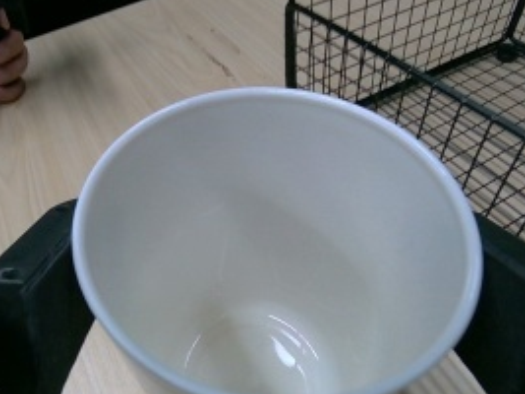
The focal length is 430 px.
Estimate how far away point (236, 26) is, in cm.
42.6
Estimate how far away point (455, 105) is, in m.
0.30
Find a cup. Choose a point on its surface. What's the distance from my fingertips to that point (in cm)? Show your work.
Where the fingertips would meet: pixel (249, 213), depth ≈ 11.2 cm
Cup: pixel (278, 259), depth ≈ 12.0 cm
Ahead = object depth - fingertip depth = 12.0 - 11.2 = 0.8 cm
Right of the fingertips ≈ 0.9 cm
Down from the fingertips ≈ 1.3 cm
Total distance = √(ahead² + right² + down²) = √(0.8² + 0.9² + 1.3²) = 1.8 cm
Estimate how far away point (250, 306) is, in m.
0.13
